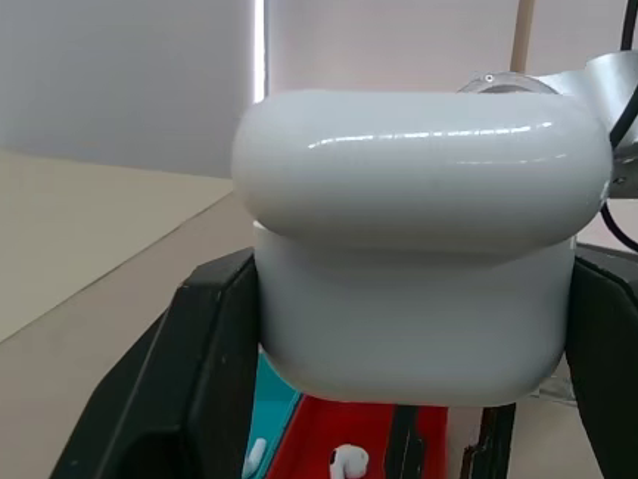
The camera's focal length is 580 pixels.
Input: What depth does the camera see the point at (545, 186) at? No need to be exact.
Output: The camera is 7 cm from the point at (545, 186).
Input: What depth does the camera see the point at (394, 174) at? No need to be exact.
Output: The camera is 7 cm from the point at (394, 174).
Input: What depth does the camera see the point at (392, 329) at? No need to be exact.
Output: The camera is 9 cm from the point at (392, 329).
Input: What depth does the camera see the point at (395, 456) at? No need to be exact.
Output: The camera is 23 cm from the point at (395, 456).
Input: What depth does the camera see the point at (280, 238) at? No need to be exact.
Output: The camera is 9 cm from the point at (280, 238).
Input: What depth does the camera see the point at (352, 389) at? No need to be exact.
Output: The camera is 9 cm from the point at (352, 389).
